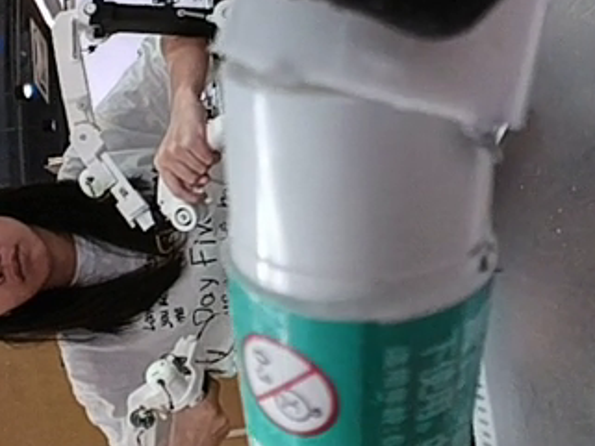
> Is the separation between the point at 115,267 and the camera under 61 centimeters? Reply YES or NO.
NO
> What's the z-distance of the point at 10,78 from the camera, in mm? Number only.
5072
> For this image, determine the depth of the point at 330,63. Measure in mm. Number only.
39
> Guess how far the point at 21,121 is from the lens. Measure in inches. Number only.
200.6
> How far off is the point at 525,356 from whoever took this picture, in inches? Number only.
16.2
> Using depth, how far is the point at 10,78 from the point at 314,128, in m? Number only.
5.753
